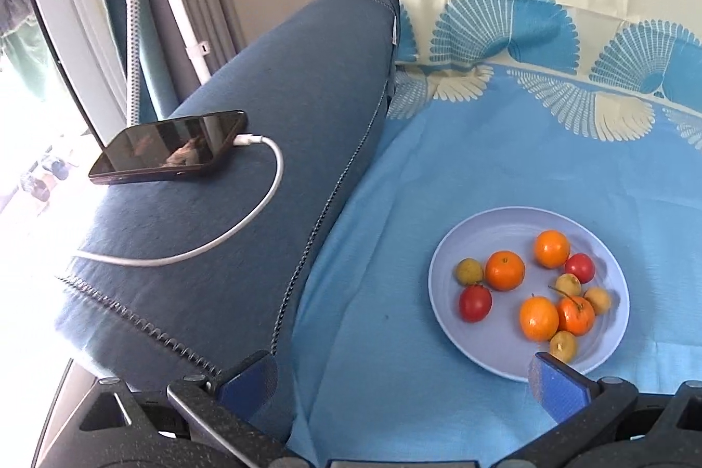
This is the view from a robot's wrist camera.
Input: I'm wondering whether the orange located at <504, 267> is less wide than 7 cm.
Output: yep
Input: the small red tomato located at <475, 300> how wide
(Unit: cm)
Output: 3 cm
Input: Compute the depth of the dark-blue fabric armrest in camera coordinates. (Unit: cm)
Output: 38 cm
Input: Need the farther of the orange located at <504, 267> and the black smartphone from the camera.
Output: the orange
